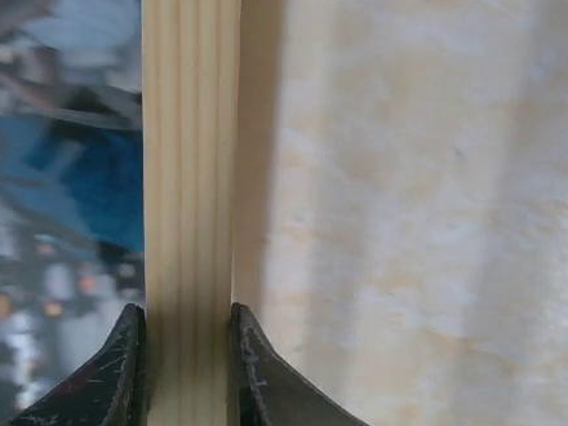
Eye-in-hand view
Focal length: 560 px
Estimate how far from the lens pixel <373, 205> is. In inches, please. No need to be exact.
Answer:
13 inches.
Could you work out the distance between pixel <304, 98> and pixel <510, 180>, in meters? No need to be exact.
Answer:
0.12 meters.
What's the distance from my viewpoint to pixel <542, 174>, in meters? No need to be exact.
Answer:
0.30 meters.
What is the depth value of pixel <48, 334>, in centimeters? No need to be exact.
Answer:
37 centimeters.
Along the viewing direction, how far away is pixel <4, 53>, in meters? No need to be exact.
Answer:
0.35 meters.
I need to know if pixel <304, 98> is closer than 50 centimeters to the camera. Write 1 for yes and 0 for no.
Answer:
1
